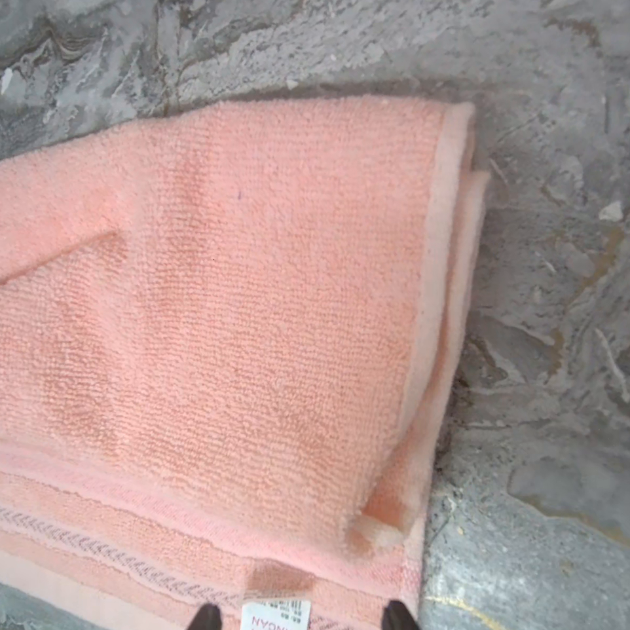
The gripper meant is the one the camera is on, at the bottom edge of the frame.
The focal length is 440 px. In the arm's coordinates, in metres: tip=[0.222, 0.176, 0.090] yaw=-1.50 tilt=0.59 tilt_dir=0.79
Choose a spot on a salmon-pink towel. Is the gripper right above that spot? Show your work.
Salmon-pink towel: pixel (149, 377)
Going straight down, the gripper lands at: (358, 545)
Offset right in the picture ≈ -0.081 m
Offset up in the picture ≈ 0.048 m
Picture right, in the arm's axes = (cos(yaw), sin(yaw)) = (cos(-1.50), sin(-1.50)) = (0.071, -0.997)
Picture up, in the arm's axes = (-sin(yaw), cos(yaw)) = (0.997, 0.071)
Move = offset right × picture right + offset up × picture up = -0.081 × (0.071, -0.997) + 0.048 × (0.997, 0.071) = (0.042, 0.084) m
Goal = tip + move = (0.222, 0.176) + (0.042, 0.084) = (0.264, 0.260) m
Distance to move = √(0.042² + 0.084²) = 0.094 m
Lined up (within 0.02 m)? 0.094 ≥ 0.02, so no
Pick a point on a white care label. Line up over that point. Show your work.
White care label: pixel (272, 620)
Going straight down, the gripper lands at: (358, 545)
Offset right in the picture ≈ -0.044 m
Offset up in the picture ≈ -0.046 m
Picture right, in the arm's axes = (cos(yaw), sin(yaw)) = (cos(-1.50), sin(-1.50)) = (0.071, -0.997)
Picture up, in the arm's axes = (-sin(yaw), cos(yaw)) = (0.997, 0.071)
Move = offset right × picture right + offset up × picture up = -0.044 × (0.071, -0.997) + (-0.046) × (0.997, 0.071) = (-0.049, 0.041) m
Goal = tip + move = (0.222, 0.176) + (-0.049, 0.041) = (0.173, 0.217) m
Distance to move = √((-0.049)² + 0.041²) = 0.064 m
Lined up before moving (within 0.02 m)? 0.064 ≥ 0.02, so no
